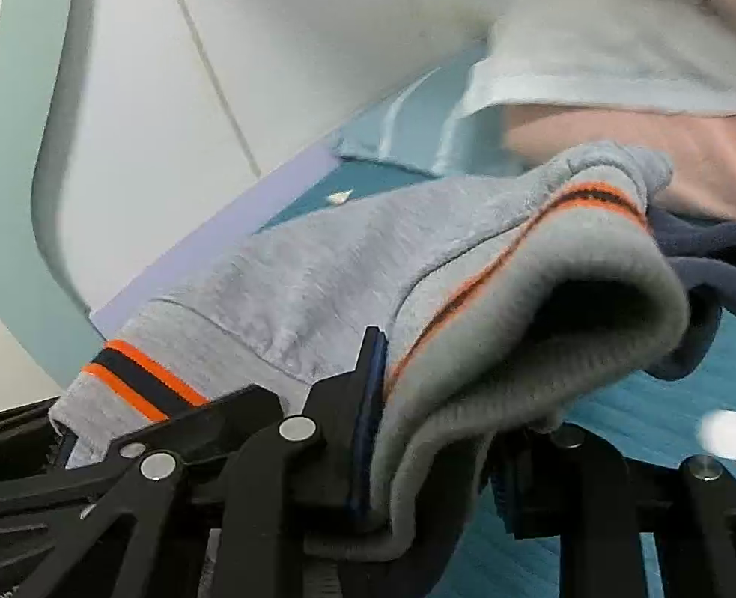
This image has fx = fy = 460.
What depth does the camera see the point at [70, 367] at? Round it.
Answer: 54 cm
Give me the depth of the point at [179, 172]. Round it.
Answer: 59 cm
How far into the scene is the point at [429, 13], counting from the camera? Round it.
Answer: 74 cm
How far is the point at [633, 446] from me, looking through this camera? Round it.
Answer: 27 cm
